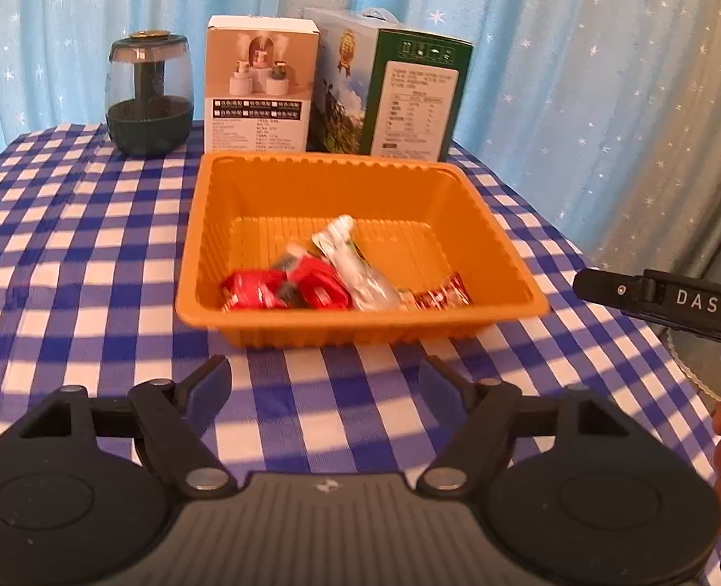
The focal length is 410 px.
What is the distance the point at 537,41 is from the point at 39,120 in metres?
1.116

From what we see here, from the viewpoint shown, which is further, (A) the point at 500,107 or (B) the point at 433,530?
(A) the point at 500,107

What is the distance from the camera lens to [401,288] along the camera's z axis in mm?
368

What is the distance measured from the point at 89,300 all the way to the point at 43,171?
0.289m

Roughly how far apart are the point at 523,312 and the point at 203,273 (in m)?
0.233

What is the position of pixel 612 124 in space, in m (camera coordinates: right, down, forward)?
(0.598, -0.373, 0.755)

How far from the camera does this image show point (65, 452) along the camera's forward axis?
0.056m

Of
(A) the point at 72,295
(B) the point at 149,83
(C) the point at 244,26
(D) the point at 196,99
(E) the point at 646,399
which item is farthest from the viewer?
(D) the point at 196,99

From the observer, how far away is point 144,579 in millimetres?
37

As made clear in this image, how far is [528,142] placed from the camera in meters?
0.810

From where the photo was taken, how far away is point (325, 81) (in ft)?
1.603

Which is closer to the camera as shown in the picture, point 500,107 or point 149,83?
point 149,83

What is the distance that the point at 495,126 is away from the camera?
2.600 ft

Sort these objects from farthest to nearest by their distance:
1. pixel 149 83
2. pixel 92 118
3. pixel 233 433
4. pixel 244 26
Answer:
pixel 92 118, pixel 149 83, pixel 244 26, pixel 233 433

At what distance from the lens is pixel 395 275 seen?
0.381 metres

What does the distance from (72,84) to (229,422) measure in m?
0.838

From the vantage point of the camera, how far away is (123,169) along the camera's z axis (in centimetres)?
44.1

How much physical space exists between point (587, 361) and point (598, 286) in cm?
17.1

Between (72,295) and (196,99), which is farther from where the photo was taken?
(196,99)

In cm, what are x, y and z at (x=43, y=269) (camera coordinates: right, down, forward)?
(-28.9, -1.6, 28.9)

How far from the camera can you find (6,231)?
309 mm

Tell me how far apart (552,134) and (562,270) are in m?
0.498

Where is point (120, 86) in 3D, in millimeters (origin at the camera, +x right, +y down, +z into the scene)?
(-307, -263, 407)
